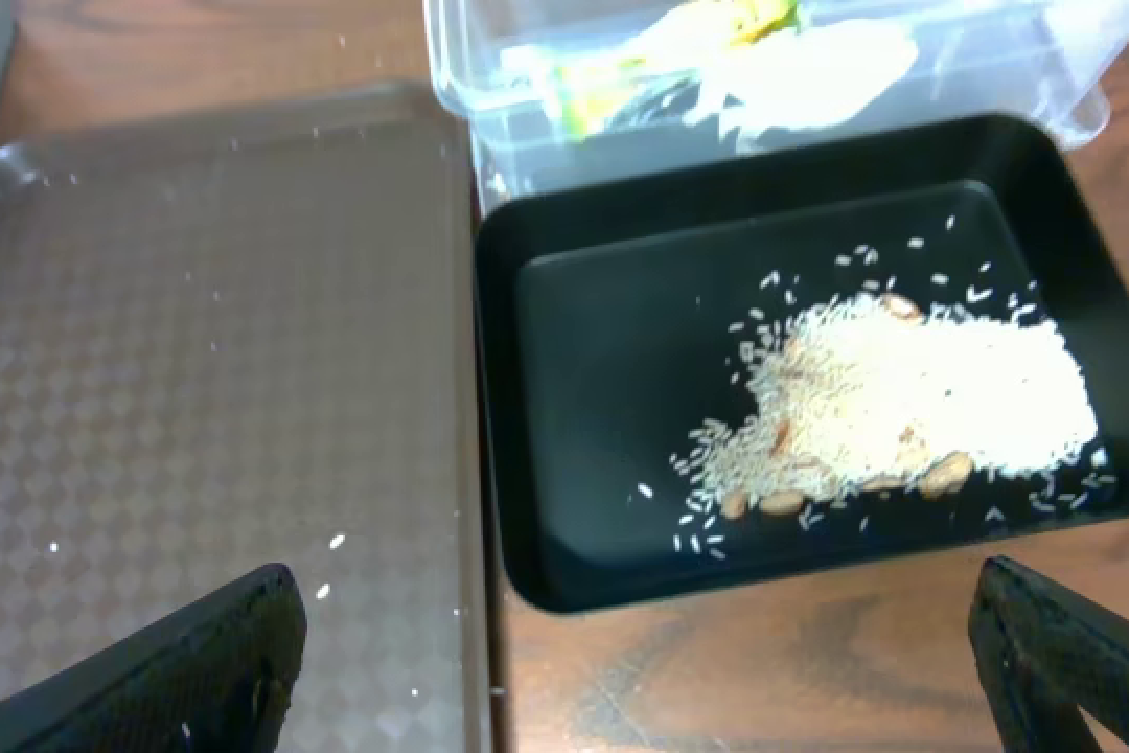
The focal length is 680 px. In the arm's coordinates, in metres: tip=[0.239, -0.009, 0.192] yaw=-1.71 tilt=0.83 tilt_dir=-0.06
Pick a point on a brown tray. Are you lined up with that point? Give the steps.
Brown tray: pixel (218, 388)
Where the gripper would land if lowered vertically: (665, 649)
Error right in the image ≈ -0.220 m
Error up in the image ≈ 0.119 m
Image right, in the arm's axes = (cos(yaw), sin(yaw)) = (cos(-1.71), sin(-1.71)) = (-0.139, -0.990)
Image up, in the arm's axes = (-sin(yaw), cos(yaw)) = (0.990, -0.139)
Move = error right * image right + error up * image up = -0.220 * (-0.139, -0.990) + 0.119 * (0.990, -0.139) = (0.148, 0.201) m
Target = tip + move = (0.239, -0.009) + (0.148, 0.201) = (0.387, 0.192) m
Distance to move = sqrt(0.148^2 + 0.201^2) = 0.250 m
Lined up (within 0.02 m)? 0.250 >= 0.02, so no
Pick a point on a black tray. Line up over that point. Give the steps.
Black tray: pixel (621, 264)
Where the gripper would land if lowered vertically: (665, 649)
Error right in the image ≈ -0.018 m
Error up in the image ≈ 0.179 m
Image right, in the arm's axes = (cos(yaw), sin(yaw)) = (cos(-1.71), sin(-1.71)) = (-0.139, -0.990)
Image up, in the arm's axes = (-sin(yaw), cos(yaw)) = (0.990, -0.139)
Move = error right * image right + error up * image up = -0.018 * (-0.139, -0.990) + 0.179 * (0.990, -0.139) = (0.180, -0.007) m
Target = tip + move = (0.239, -0.009) + (0.180, -0.007) = (0.419, -0.016) m
Distance to move = sqrt(0.180^2 + (-0.007)^2) = 0.180 m
Lined up already (within 0.02 m)? 0.180 >= 0.02, so no
